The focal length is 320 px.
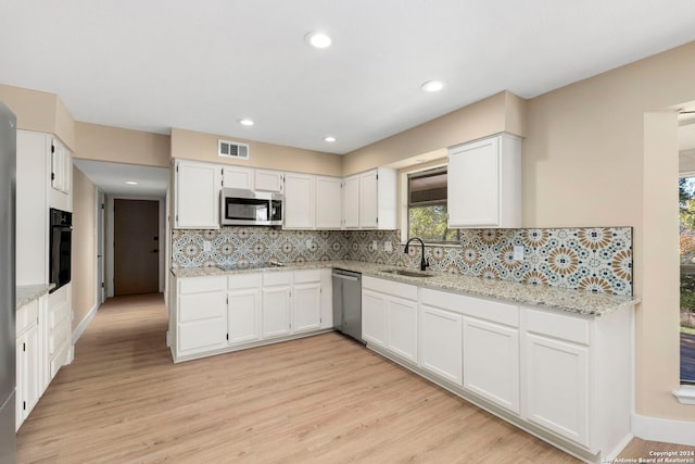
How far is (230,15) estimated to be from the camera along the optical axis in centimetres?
169

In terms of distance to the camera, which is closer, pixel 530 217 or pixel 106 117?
pixel 530 217

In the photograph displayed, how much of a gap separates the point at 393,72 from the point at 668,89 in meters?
1.70

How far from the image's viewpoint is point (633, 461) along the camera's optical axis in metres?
1.86

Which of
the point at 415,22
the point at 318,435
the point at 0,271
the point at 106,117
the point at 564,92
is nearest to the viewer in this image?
the point at 0,271

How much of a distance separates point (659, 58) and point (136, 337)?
5645 millimetres

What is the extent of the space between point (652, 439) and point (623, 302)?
93 cm

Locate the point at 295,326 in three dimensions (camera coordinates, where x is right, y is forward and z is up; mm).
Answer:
(-632, 3934, -1158)

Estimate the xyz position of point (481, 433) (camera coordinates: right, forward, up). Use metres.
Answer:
(0.88, 2.11, -1.32)

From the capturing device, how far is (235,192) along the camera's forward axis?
12.5 feet

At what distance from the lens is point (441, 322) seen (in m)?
2.66

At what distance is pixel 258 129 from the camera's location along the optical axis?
11.7 ft

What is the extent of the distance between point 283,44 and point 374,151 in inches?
89.1

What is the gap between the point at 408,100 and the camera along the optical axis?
278 cm

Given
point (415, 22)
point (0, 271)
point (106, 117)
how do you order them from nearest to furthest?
point (0, 271) → point (415, 22) → point (106, 117)

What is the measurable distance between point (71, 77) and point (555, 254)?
3.89 metres

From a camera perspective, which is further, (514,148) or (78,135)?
(78,135)

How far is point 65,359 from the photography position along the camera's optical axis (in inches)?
125

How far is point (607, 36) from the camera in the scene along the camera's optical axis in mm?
1854

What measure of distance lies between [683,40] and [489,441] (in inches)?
106

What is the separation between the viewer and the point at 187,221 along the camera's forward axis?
3.57 m

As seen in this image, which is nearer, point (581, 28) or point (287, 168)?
point (581, 28)

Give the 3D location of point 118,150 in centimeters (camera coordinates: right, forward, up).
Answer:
(-248, 348, 88)
